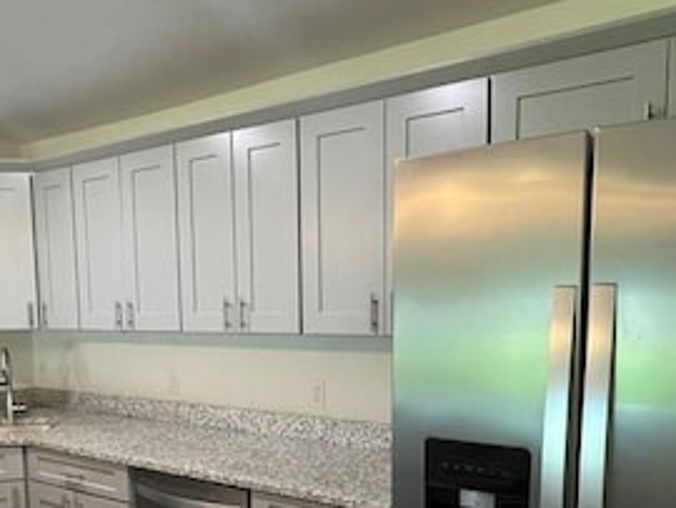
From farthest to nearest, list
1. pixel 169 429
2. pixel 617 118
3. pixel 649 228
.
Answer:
pixel 169 429, pixel 617 118, pixel 649 228

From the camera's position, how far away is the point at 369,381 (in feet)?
8.80

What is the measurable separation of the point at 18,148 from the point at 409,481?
3616mm

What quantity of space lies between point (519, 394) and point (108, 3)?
1.87m

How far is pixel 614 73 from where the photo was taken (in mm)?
1988

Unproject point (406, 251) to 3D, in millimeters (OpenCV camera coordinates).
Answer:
(160, 11, 1548)

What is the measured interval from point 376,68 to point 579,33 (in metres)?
0.99

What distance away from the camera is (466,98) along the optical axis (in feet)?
7.34

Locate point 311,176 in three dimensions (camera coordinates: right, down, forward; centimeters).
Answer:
(-11, -27, 257)

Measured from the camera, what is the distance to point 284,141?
2.66 metres

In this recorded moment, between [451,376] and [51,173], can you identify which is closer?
[451,376]

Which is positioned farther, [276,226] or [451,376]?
[276,226]

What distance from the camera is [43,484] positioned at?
2.83 meters

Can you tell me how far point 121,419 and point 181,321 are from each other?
92 centimetres

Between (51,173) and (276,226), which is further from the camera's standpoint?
(51,173)

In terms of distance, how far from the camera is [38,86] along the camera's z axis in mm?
3079

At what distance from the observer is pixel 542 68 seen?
2.11 meters

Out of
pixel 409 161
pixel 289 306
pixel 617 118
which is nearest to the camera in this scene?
pixel 409 161

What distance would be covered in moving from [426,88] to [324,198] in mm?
534

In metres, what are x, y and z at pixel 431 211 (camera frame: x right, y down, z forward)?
(0.21, -0.08, 1.52)

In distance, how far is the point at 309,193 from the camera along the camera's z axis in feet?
8.44

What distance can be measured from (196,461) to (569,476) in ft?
5.23

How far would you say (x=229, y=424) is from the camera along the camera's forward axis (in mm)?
3102
